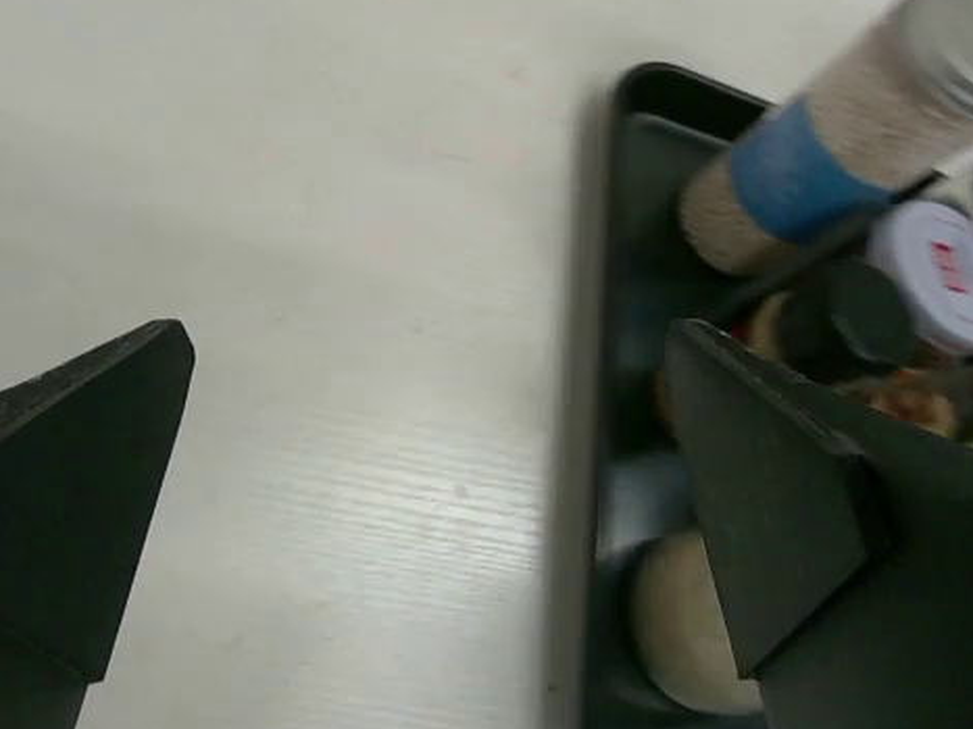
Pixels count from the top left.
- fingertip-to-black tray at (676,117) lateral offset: right 12.5 cm
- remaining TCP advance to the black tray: 24.4 cm
